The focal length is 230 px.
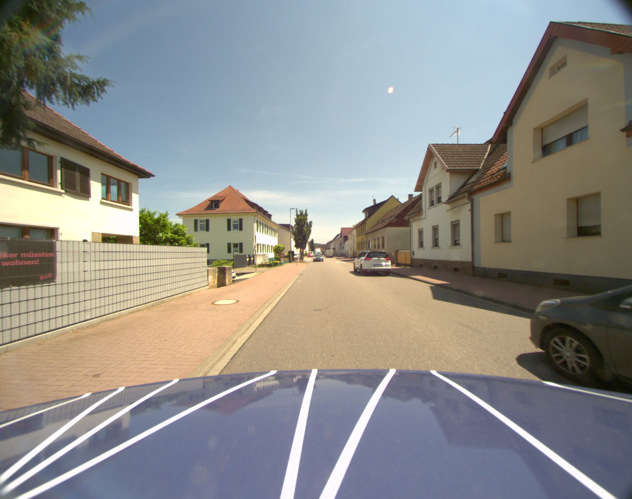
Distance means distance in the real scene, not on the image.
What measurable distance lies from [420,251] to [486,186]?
8.50 m

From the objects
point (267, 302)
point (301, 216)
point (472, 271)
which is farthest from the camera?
point (301, 216)

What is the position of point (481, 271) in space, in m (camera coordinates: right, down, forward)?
(8.43, 1.12, 11.79)

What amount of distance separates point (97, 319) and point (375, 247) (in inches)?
1300

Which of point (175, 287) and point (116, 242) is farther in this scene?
point (116, 242)

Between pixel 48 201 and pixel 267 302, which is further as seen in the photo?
pixel 48 201

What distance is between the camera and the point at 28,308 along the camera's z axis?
378cm

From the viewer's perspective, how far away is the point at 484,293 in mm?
8388

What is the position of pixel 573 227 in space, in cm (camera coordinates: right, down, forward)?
(853, -71, 770)

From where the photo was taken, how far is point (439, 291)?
9542 mm

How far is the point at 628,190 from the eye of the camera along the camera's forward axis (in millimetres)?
6209

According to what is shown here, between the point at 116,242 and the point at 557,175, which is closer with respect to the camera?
the point at 557,175

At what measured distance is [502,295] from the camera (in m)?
7.91

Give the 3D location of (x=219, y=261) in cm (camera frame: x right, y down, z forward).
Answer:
(-1174, 144, 2810)

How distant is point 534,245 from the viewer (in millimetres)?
8851

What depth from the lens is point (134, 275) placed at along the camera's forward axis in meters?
5.98

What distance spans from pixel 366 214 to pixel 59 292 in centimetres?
4137

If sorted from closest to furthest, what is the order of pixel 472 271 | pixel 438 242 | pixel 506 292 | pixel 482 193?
1. pixel 506 292
2. pixel 482 193
3. pixel 472 271
4. pixel 438 242

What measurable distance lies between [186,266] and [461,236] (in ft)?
47.1

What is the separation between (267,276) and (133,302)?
10484 mm

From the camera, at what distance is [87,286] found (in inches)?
187

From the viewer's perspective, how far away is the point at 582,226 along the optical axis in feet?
24.9

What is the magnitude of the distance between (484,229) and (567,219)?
3.77 meters
